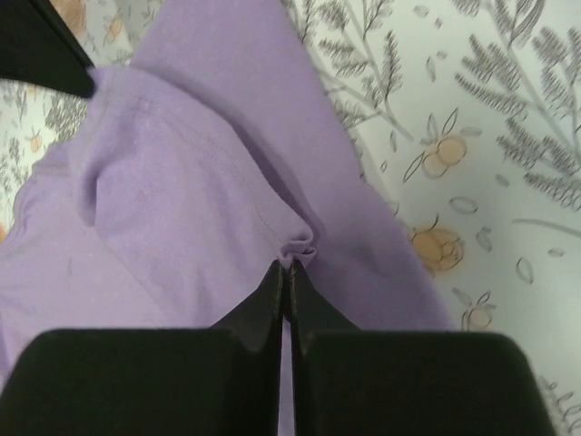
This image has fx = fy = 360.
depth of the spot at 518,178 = 125 mm.
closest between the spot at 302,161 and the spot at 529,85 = The spot at 529,85.
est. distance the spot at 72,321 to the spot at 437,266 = 246 mm.
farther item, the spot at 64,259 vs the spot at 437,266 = The spot at 64,259.
